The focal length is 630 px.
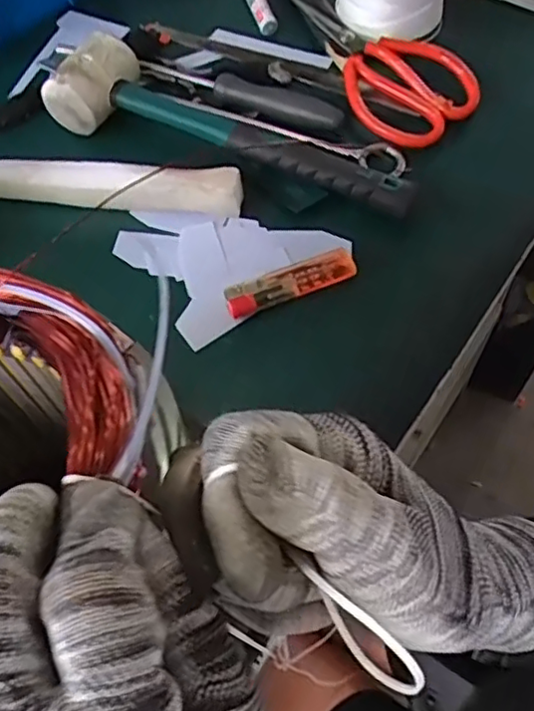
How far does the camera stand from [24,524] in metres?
0.152

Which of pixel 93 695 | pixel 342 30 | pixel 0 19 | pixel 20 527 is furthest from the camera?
pixel 0 19

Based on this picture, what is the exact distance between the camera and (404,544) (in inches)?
6.71

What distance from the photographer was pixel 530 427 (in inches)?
42.91

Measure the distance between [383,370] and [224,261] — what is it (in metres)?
0.132

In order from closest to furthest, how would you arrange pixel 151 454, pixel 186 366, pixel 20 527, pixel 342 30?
1. pixel 20 527
2. pixel 151 454
3. pixel 186 366
4. pixel 342 30

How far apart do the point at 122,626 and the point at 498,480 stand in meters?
1.025

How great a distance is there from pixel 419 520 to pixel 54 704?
0.347ft

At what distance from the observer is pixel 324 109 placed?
0.464 meters

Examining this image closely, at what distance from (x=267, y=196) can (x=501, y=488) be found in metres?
0.793

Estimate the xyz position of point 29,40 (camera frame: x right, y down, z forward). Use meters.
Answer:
(-0.210, -0.279, 0.560)

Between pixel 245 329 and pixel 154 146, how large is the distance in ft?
0.566

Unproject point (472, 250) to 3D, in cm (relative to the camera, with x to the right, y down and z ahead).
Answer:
(13.7, -7.0, 41.8)

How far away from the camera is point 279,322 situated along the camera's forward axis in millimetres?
410

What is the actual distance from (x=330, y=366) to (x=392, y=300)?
62 millimetres

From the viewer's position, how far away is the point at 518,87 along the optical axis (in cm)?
47.8

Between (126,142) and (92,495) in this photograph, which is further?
(126,142)

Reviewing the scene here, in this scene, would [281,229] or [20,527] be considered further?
[281,229]

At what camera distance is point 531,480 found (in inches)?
41.54

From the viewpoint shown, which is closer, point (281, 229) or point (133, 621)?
point (133, 621)

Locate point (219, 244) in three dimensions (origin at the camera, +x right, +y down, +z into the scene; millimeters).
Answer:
(-32, -76, 434)

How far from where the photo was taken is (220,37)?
539 mm

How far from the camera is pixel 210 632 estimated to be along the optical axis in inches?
6.70
